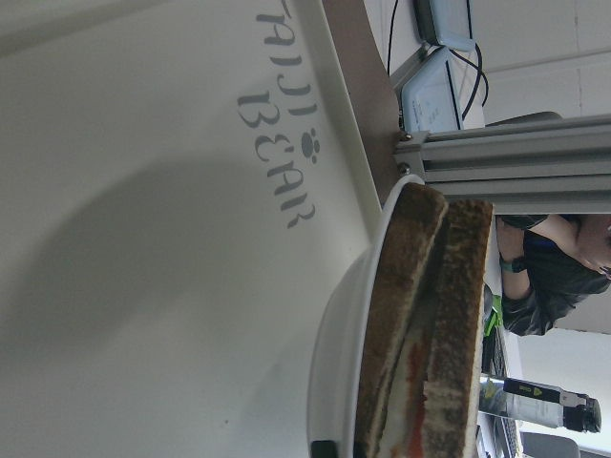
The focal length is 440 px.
distance camera to the spot at pixel 269,288:
0.24 m.
distance camera to the spot at pixel 1,139:
0.13 m.
distance camera to the spot at pixel 249,240:
0.22 m.
distance camera to the spot at pixel 49,221:
0.14 m.
distance camera to the spot at pixel 352,351:
0.14 m.
distance camera to the spot at pixel 434,402:
0.13 m.
dist the spot at pixel 434,402 to the spot at pixel 352,351:
0.03 m.
the spot at pixel 445,29 camera range:
0.71 m.
